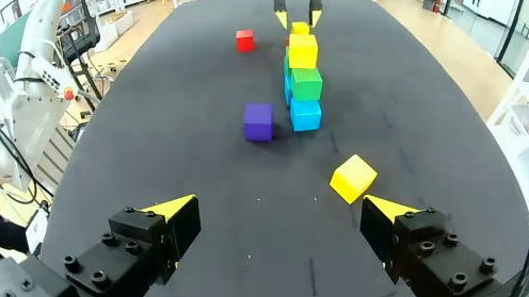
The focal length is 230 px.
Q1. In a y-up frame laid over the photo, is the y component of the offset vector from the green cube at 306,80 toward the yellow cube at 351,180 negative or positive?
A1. Negative.

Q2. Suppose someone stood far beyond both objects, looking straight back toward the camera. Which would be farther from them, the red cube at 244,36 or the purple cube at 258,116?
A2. The purple cube.

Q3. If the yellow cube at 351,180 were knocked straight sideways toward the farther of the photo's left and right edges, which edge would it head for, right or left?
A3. Left.

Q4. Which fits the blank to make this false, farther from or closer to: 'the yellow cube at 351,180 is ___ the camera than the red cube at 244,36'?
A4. Farther from.

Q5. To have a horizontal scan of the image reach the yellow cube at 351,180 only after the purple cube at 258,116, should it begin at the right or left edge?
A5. Left.

